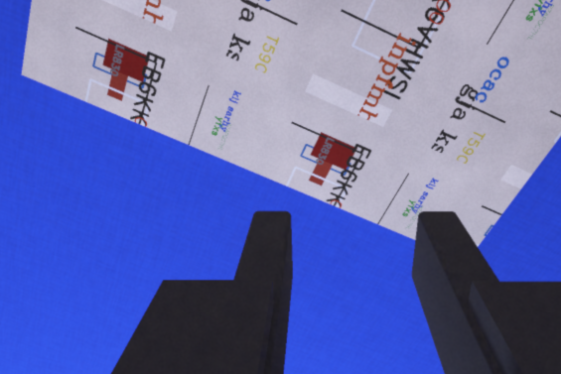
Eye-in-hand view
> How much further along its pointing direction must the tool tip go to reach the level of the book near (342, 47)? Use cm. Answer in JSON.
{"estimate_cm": 5.4}
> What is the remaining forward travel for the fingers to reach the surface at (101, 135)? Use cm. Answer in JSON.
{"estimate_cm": 7.2}
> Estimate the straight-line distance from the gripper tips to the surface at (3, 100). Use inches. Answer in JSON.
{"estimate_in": 6.7}
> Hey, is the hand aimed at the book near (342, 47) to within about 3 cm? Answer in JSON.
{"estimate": false}
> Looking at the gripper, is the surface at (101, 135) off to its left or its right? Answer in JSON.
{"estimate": "left"}
